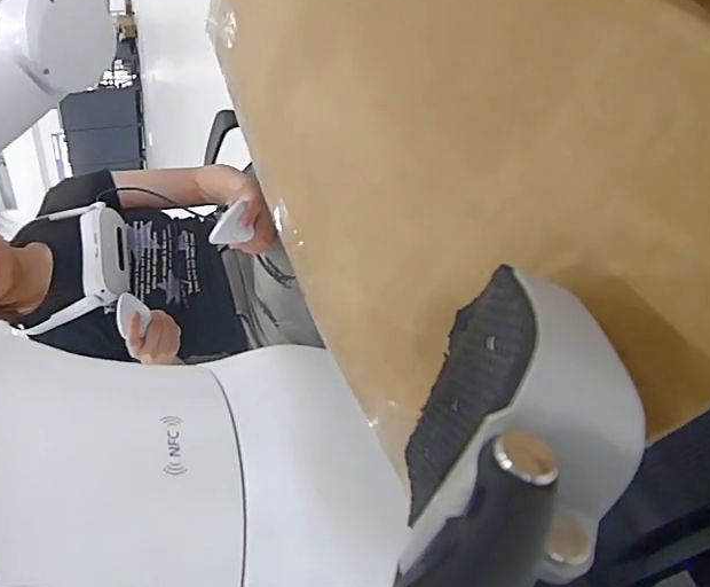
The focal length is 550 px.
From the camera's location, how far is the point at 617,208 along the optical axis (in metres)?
0.10

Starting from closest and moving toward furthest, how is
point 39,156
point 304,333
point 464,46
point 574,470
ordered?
1. point 574,470
2. point 464,46
3. point 304,333
4. point 39,156

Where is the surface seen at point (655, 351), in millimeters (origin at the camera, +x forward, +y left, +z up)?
(102, -47, -9)

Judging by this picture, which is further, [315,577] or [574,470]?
[315,577]

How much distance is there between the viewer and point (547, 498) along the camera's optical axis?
0.08 m

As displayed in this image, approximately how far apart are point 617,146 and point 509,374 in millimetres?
45

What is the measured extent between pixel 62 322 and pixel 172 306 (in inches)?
7.20

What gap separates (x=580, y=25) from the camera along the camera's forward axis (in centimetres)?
10.8

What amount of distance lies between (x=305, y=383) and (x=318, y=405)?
0.78 inches

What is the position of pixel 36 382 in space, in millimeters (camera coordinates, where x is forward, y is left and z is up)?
(299, 194, -56)

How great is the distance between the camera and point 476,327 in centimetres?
10.2

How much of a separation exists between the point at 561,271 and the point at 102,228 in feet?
2.63

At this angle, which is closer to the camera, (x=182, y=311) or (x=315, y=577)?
(x=315, y=577)

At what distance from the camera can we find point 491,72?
0.12m

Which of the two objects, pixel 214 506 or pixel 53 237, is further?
pixel 53 237

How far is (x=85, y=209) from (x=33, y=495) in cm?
68.7

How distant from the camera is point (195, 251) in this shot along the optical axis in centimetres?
87.1

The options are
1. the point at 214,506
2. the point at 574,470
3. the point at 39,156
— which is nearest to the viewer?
the point at 574,470

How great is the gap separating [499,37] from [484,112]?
1.5 centimetres

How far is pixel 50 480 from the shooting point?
0.858 ft

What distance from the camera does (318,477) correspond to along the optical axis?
0.33 meters

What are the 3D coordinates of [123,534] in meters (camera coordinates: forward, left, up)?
(0.268, 0.120, -0.128)

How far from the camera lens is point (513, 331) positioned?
0.09 m
